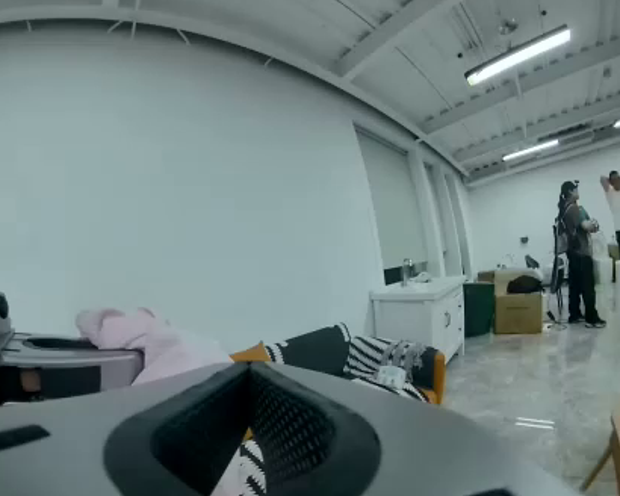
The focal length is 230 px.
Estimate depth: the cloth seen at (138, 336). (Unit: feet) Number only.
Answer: 0.5
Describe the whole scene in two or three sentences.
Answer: This is a bright, white-walled room with a shiny floor, long ceiling lights and exposed beams overhead. Grey equipment fills the foreground, with pink fabric and black-and-white striped fabric behind it. Further back there is a white cabinet with a tap, some cardboard boxes, and people standing on the right.
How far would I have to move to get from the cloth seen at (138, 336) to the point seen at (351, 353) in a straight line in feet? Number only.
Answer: 4.7
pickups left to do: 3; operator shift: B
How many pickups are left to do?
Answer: There are 3 pickups left to do.
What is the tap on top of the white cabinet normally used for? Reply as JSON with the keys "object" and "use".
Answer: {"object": "tap", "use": "running water for washing"}
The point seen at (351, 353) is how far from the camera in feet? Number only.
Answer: 4.5
